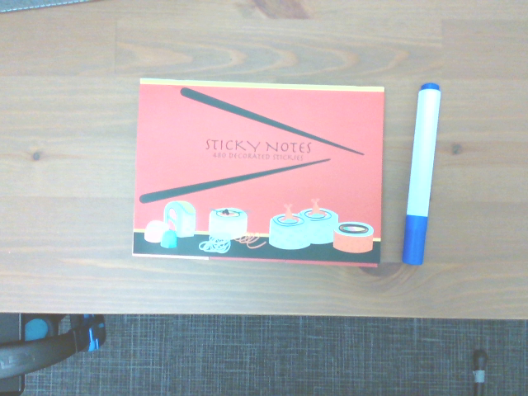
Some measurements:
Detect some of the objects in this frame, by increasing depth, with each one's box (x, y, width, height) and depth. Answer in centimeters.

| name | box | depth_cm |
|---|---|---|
| blue and white marker | [403, 83, 38, 182] | 35.3 |
| red sticky notes booklet | [133, 79, 251, 187] | 36.5 |

